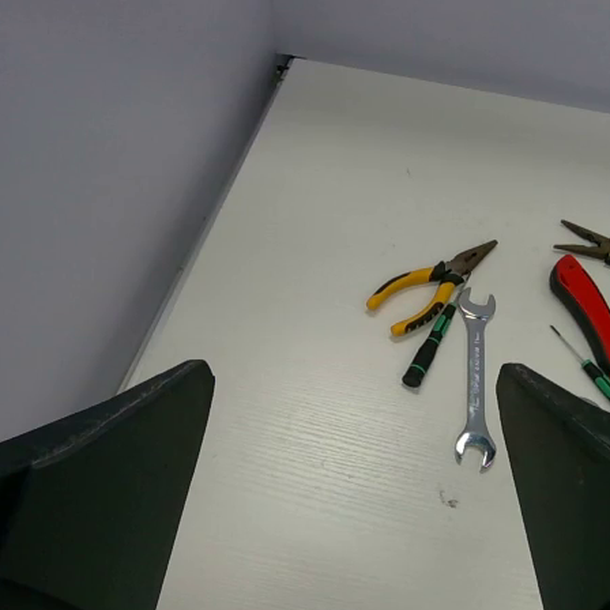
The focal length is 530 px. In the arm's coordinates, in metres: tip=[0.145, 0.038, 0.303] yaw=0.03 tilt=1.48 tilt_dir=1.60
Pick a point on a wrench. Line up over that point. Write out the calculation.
Wrench: pixel (475, 436)
Where the gripper would land: (344, 558)
Offset right in the picture: about 0.107 m
Offset up in the picture: about 0.097 m
Picture right, in the arm's axes = (cos(yaw), sin(yaw)) = (cos(0.03), sin(0.03)) = (1.000, 0.030)
Picture up, in the arm's axes = (-sin(yaw), cos(yaw)) = (-0.030, 1.000)
Move = offset right * picture right + offset up * picture up = 0.107 * (1.000, 0.030) + 0.097 * (-0.030, 1.000) = (0.104, 0.100) m
Goal = tip + move = (0.145, 0.038) + (0.104, 0.100) = (0.249, 0.138) m
Distance to move = sqrt(0.104^2 + 0.100^2) = 0.144 m
Lined up to begin with (within 0.02 m)? 0.144 >= 0.02, so no
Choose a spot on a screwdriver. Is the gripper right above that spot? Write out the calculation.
Screwdriver: pixel (607, 384)
Where the gripper would land: (344, 558)
Offset right in the picture: about 0.230 m
Offset up in the picture: about 0.145 m
Picture right, in the arm's axes = (cos(yaw), sin(yaw)) = (cos(0.03), sin(0.03)) = (1.000, 0.030)
Picture up, in the arm's axes = (-sin(yaw), cos(yaw)) = (-0.030, 1.000)
Move = offset right * picture right + offset up * picture up = 0.230 * (1.000, 0.030) + 0.145 * (-0.030, 1.000) = (0.226, 0.152) m
Goal = tip + move = (0.145, 0.038) + (0.226, 0.152) = (0.371, 0.190) m
Distance to move = sqrt(0.226^2 + 0.152^2) = 0.272 m
Lined up (within 0.02 m)? 0.272 >= 0.02, so no
